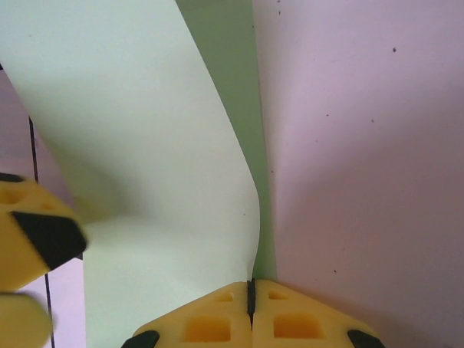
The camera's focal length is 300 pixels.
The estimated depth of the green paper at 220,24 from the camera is 4 inches.
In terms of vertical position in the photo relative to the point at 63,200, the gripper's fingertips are further down.
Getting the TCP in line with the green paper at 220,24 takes 0 inches left and 3 inches up.
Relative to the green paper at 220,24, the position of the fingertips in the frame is lower.
